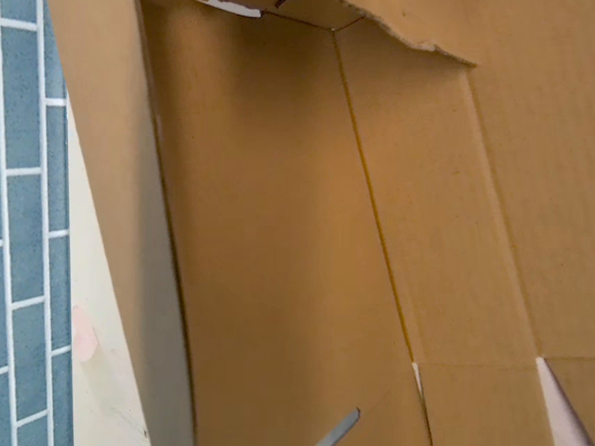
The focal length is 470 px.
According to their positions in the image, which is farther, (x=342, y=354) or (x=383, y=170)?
(x=383, y=170)

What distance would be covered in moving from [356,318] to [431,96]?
85mm

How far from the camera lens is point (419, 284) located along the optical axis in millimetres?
214

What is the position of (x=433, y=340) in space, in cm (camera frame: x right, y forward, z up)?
(5.3, 21.6, -4.5)

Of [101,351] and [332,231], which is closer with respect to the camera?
[332,231]

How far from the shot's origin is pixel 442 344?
21.5cm

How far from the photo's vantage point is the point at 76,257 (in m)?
0.426

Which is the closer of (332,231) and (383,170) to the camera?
(332,231)

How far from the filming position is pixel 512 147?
18.9cm

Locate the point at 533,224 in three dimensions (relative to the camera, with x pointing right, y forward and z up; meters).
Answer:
(0.079, 0.192, 0.000)

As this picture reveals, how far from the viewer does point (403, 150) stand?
0.205 metres

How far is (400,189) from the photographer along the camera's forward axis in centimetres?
20.9

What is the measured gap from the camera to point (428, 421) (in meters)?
0.223

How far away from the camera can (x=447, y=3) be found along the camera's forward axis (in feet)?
0.562

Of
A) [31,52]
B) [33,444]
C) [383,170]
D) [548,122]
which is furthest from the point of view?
[33,444]

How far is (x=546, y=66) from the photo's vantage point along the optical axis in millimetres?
179

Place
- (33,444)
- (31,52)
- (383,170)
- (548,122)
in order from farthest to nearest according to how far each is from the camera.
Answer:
(33,444) > (31,52) > (383,170) > (548,122)

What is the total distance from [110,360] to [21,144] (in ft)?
0.675

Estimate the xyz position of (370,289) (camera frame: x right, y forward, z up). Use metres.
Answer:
(0.027, 0.205, -0.025)

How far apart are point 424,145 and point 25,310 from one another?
0.389 meters

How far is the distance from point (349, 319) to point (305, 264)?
0.101 ft

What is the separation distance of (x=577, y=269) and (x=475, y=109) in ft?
0.200
